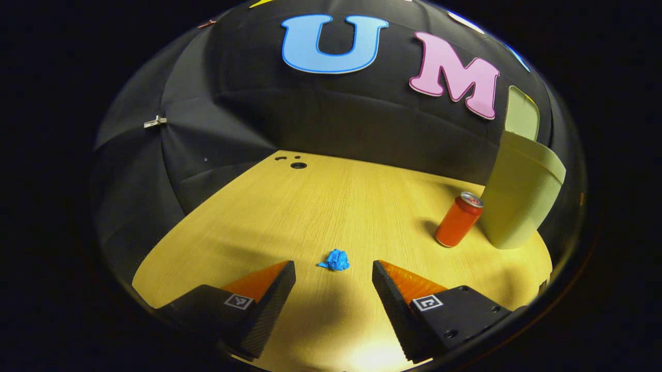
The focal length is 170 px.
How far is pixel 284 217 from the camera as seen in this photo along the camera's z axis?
30.6 cm

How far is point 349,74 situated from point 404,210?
1.517 feet

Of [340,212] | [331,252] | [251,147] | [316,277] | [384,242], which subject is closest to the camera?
[316,277]

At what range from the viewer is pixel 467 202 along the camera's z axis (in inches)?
8.45

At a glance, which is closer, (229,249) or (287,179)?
(229,249)

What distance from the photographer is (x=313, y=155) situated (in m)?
0.64

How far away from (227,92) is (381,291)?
750mm

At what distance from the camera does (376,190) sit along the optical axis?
44.0 centimetres

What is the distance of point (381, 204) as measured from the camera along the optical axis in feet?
1.25

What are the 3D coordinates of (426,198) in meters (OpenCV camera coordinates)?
(0.276, 0.020, 0.428)

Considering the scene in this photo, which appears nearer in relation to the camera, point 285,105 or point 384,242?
point 384,242

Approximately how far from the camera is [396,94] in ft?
1.28

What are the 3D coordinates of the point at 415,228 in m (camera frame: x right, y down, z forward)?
(0.177, 0.086, 0.311)

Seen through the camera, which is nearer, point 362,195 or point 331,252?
point 331,252

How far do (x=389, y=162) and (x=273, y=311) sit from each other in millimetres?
598

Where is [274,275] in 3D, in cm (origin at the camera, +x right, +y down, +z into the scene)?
(-4.5, 7.4, 10.9)

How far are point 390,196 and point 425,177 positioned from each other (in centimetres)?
26.1

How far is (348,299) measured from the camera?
17.3 centimetres

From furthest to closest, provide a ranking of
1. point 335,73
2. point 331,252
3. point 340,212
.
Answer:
point 335,73, point 340,212, point 331,252

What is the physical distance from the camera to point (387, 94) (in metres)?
0.40

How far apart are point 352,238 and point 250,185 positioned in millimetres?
297

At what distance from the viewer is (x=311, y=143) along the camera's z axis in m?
0.58

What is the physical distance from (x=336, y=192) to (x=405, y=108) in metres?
0.37
